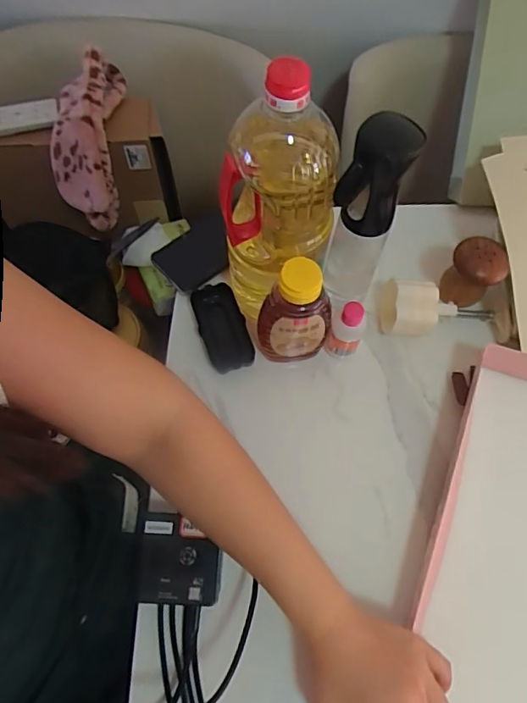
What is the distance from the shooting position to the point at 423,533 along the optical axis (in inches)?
19.86

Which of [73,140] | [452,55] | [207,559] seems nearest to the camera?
[207,559]

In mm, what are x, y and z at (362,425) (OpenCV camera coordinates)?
(111, 84, 544)

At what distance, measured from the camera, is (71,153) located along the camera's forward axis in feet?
2.106

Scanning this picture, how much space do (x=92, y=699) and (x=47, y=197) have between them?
1.996 feet

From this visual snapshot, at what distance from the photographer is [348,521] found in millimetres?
508

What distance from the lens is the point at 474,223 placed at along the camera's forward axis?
2.152 ft

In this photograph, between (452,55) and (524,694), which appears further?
(452,55)

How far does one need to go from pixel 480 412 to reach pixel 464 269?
0.536 ft

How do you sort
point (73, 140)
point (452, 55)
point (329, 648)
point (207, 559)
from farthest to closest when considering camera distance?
point (452, 55), point (73, 140), point (207, 559), point (329, 648)

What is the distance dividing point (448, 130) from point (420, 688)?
0.761 meters

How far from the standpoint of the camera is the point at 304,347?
537mm

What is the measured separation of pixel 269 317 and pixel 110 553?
28.2cm

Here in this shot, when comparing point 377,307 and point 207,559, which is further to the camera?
point 377,307

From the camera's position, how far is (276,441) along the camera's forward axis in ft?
1.812

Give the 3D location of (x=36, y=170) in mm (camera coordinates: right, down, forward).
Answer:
(-315, -252, 671)

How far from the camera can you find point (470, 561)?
533mm

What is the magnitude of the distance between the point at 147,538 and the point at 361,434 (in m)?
0.250

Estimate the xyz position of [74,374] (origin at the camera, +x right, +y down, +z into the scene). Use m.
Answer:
(-0.129, 0.016, 0.331)

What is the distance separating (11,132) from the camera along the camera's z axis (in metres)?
0.661

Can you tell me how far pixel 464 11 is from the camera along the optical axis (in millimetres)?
686

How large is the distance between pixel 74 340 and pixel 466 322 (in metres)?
0.463

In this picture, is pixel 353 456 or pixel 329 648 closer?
pixel 329 648
